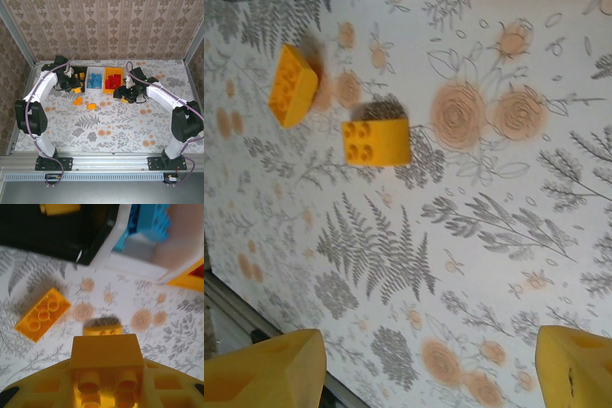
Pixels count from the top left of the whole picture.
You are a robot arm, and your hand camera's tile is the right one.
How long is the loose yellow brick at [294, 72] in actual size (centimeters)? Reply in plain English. Measured along its longest side, the loose yellow brick at [294, 72] is about 6.3 centimeters.
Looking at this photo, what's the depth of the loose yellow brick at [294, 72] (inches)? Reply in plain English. From the viewpoint of this photo, the loose yellow brick at [294, 72] is 11.5 inches away.
